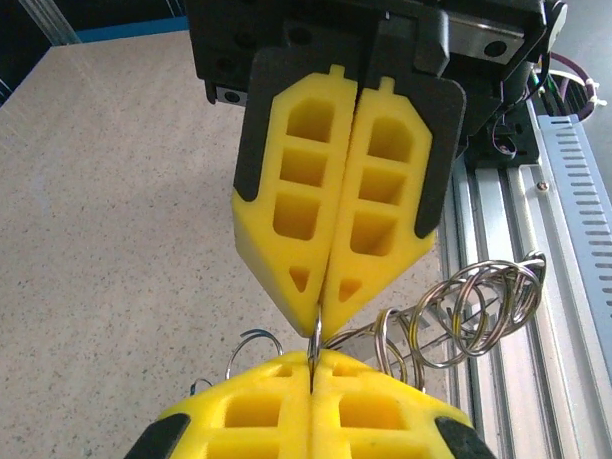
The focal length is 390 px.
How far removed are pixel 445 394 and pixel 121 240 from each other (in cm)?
36.4

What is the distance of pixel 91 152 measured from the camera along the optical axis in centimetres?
54.1

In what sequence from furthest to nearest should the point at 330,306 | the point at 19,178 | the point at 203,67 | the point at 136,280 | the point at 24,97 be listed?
1. the point at 24,97
2. the point at 19,178
3. the point at 136,280
4. the point at 203,67
5. the point at 330,306

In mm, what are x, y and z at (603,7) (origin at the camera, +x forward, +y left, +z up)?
(509, -391, 292)

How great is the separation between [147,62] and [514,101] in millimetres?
563

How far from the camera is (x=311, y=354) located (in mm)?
87

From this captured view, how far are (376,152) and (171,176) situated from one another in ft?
1.381

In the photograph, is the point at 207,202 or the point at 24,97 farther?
the point at 24,97

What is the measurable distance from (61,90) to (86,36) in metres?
0.197

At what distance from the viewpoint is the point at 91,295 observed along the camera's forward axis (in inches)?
15.86

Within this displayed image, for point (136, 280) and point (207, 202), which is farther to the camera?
point (207, 202)

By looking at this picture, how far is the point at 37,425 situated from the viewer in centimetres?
33.6

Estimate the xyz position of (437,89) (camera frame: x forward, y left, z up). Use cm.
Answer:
(9.8, -3.3, 3.5)

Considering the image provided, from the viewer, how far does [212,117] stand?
0.531 meters

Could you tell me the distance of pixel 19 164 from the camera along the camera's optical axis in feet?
1.828

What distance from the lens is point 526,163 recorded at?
0.388 metres

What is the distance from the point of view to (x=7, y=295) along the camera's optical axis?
42.4 cm

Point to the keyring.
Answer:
(315, 337)
